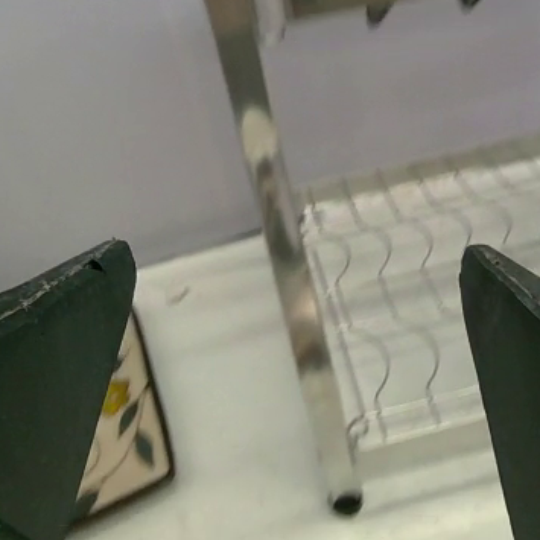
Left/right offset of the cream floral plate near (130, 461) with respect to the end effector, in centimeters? Left 13.7 cm.
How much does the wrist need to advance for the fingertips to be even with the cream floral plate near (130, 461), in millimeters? 44 mm.
